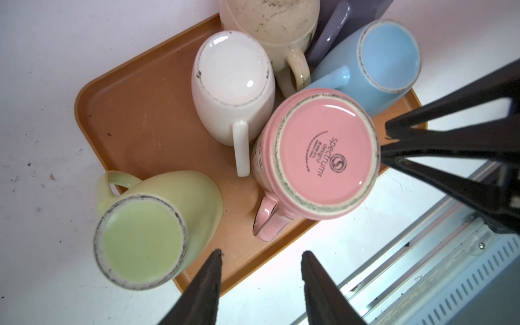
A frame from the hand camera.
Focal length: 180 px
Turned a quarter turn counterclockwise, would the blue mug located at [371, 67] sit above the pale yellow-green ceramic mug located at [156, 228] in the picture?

Yes

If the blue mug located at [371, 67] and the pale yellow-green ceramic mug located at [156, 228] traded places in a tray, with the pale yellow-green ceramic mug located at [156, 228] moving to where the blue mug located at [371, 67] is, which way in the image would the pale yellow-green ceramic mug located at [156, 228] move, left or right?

Right

